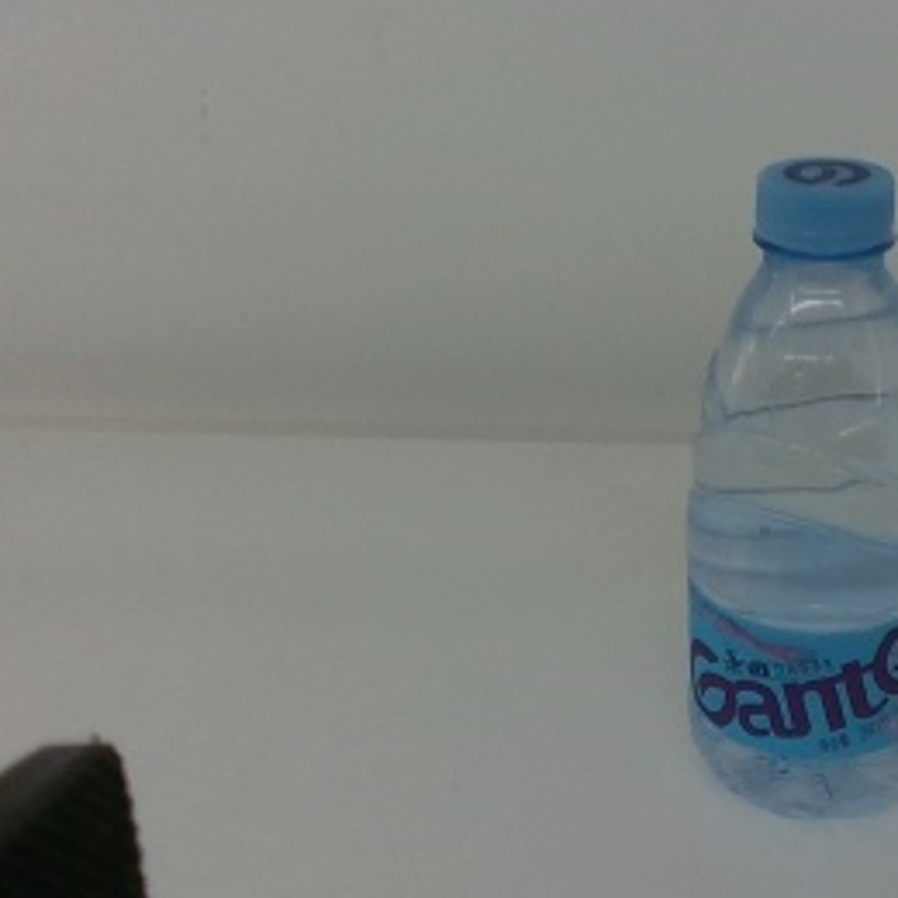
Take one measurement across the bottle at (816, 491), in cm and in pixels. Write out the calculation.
True size ~ 16.1 cm
Edges: (816, 160), (816, 813)
Size in the image = 813 - 160 = 653 px
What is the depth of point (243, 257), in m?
0.643
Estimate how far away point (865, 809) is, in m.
0.397
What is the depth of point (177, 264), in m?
0.647
